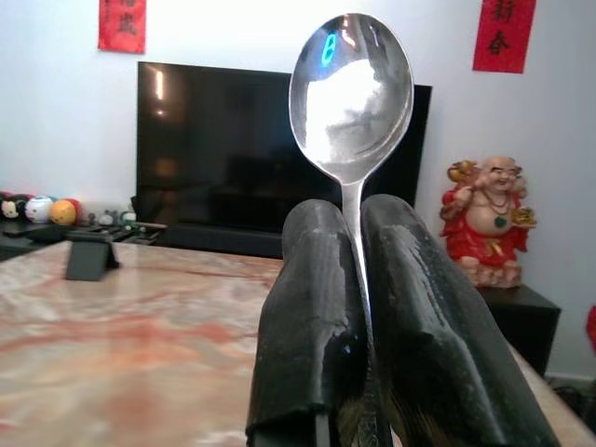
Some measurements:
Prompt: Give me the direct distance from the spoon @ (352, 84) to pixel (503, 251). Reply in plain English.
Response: They're about 138.0cm apart.

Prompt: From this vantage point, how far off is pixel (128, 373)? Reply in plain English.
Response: I'd say 38.7cm.

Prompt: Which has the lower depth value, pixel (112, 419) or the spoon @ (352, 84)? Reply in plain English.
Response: The spoon @ (352, 84), I think.

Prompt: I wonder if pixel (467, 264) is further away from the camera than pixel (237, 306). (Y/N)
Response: Y.

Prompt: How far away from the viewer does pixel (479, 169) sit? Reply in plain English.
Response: Its depth is about 132.6cm.

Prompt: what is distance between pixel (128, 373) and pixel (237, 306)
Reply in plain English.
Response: Approximately 19.1cm.

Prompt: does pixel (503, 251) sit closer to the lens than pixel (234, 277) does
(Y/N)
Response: N.

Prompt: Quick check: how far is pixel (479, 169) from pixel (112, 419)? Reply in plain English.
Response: About 132.0cm apart.

